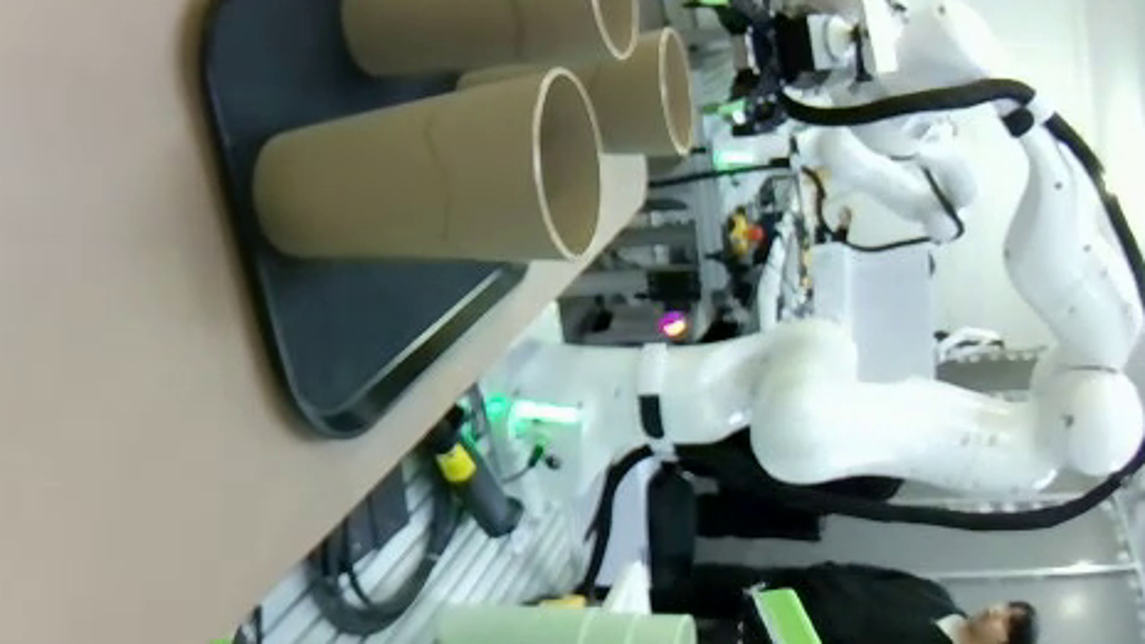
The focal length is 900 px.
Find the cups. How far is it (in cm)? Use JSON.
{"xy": [435, 161], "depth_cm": 38.1}
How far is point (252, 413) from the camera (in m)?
0.437
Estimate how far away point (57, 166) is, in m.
0.334
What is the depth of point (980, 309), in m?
4.276
